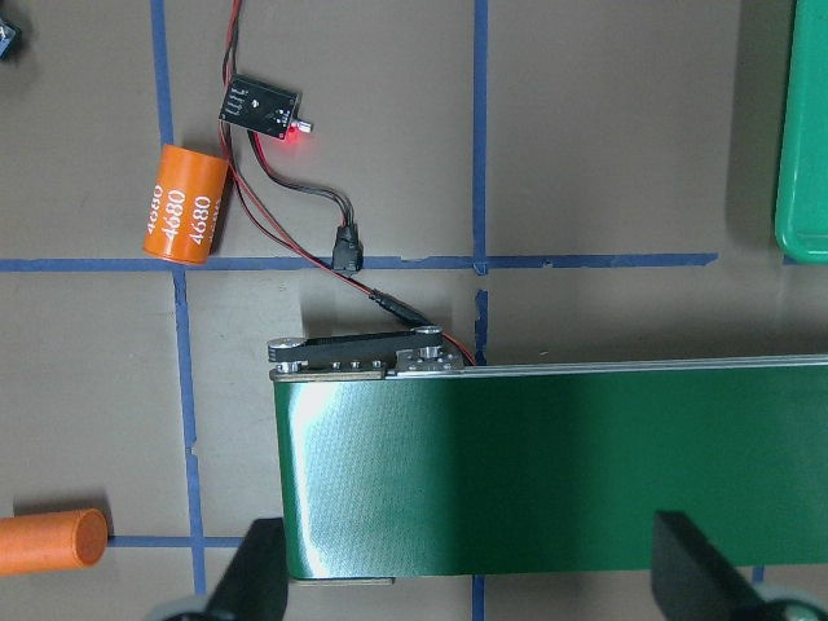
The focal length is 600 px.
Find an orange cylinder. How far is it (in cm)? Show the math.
Location: (185, 203)
Endpoints: (172, 261), (197, 152)
Apparent size = √((197 − 172)² + (261 − 152)²) = 112 px
Physical size ≈ 8.0 cm
Depth = focal length × physical size ÷ apparent size = 600 × 8.0 ÷ 112 = 42.9 cm
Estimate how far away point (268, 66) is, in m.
0.45
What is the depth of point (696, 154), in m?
0.46
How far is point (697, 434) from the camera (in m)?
0.41
